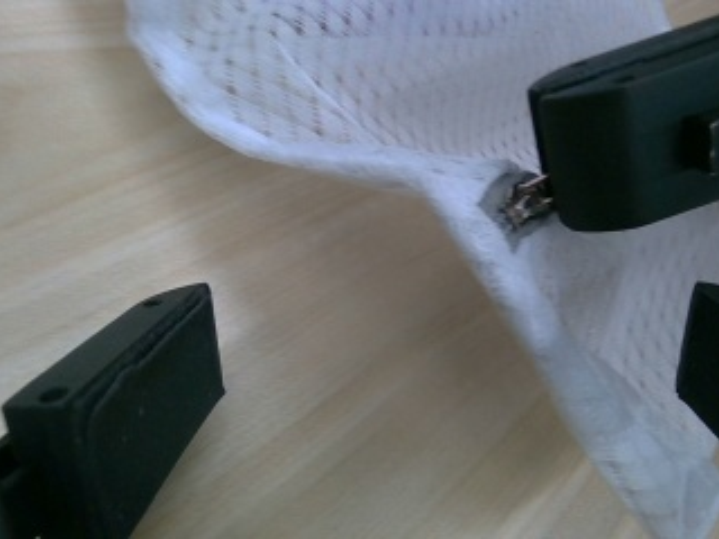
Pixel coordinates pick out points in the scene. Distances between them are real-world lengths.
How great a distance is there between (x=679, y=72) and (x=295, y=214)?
105mm

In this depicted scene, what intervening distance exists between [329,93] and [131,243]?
0.074 metres

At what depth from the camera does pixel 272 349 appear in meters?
0.131

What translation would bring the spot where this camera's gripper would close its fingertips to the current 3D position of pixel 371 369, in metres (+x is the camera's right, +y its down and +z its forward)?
(-0.015, 0.021, 0.026)

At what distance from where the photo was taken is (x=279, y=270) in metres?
0.140

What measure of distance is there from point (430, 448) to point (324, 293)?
0.173 ft

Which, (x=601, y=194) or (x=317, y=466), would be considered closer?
(x=601, y=194)

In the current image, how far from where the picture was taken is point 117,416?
6.4cm

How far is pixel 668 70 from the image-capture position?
6.8 centimetres

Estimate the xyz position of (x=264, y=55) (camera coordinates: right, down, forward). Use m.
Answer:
(-0.028, -0.063, 0.145)

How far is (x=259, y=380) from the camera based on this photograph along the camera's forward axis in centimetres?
12.7

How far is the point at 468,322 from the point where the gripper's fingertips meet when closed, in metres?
0.047

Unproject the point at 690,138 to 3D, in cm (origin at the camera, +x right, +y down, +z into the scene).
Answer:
(5.1, -2.0, 7.0)

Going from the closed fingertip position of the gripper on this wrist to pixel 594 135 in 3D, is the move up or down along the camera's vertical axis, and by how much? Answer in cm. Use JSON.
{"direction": "up", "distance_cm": 2.9}

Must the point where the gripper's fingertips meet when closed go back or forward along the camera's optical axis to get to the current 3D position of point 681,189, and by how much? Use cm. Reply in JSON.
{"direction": "back", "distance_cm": 3.8}

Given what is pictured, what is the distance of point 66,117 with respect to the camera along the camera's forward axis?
13.6 centimetres

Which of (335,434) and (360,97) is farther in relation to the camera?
(360,97)

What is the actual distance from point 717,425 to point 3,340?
0.457 ft

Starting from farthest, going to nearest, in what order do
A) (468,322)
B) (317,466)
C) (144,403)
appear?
(468,322), (317,466), (144,403)

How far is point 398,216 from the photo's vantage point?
0.532ft

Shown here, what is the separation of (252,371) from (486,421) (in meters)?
0.070

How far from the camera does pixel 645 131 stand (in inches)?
2.77

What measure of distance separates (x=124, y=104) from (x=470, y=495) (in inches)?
5.80

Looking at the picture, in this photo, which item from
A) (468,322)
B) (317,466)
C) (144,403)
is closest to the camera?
(144,403)

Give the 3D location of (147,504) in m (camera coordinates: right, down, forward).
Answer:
(-0.031, 0.034, 0.073)

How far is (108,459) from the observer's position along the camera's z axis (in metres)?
0.063
